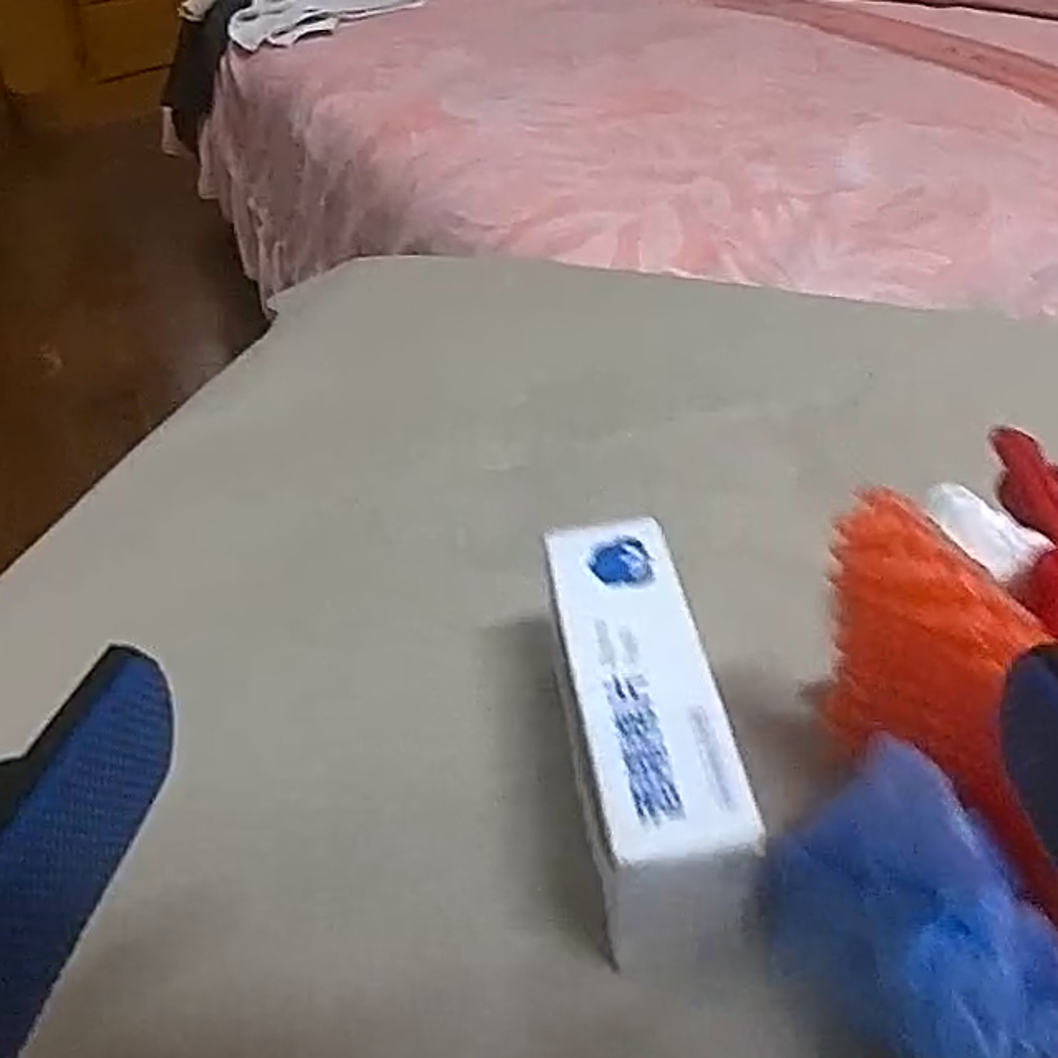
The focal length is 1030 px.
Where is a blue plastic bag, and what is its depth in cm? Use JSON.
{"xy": [889, 897], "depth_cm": 17.3}
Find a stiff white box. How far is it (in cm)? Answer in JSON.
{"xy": [677, 838], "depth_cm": 18.5}
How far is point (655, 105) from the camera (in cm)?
90.4
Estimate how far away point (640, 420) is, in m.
0.408
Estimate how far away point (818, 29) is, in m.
1.177
